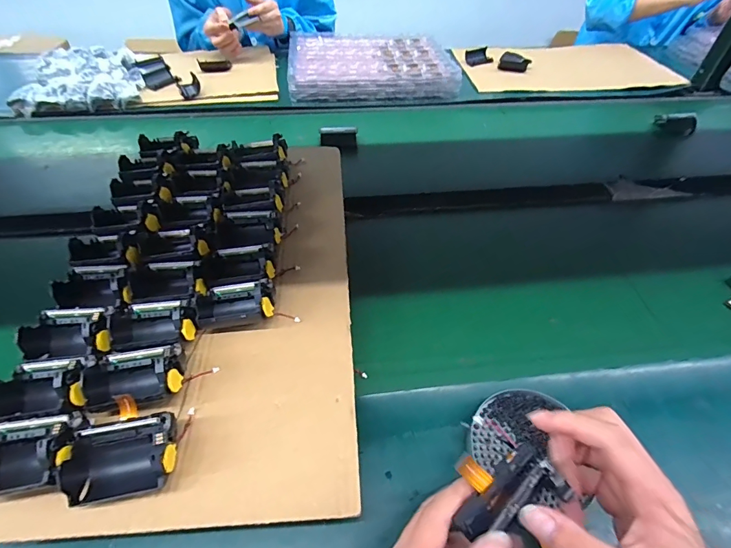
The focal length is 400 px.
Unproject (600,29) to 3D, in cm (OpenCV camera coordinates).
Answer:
(70.0, -73.1, 118.4)

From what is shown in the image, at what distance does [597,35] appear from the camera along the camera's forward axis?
1.202m

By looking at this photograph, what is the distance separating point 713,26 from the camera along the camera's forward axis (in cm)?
101.5

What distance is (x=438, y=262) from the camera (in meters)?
0.658

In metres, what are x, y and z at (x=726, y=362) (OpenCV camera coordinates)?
(0.394, 0.097, 0.432)

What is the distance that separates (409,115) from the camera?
0.831 metres

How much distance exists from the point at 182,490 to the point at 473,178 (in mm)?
946

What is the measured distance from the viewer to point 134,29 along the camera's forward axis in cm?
154.0

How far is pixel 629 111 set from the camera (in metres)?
0.896

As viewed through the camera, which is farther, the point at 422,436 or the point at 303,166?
the point at 303,166

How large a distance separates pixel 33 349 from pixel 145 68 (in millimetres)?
740

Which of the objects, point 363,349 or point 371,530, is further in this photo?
point 363,349

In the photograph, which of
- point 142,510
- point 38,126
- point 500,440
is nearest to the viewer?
point 142,510

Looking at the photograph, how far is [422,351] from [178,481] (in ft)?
0.874

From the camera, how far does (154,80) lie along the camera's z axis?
84.7 centimetres

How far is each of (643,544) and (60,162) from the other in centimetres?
89.6

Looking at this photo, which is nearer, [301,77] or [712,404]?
[712,404]

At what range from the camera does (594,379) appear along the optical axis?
420mm

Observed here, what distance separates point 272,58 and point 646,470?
3.559ft

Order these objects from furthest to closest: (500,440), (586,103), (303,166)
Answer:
(586,103) → (303,166) → (500,440)

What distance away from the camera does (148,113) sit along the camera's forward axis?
78.9 centimetres

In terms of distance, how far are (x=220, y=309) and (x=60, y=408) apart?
152mm

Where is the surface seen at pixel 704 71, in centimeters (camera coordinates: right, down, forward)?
(79.5, -47.5, 92.8)
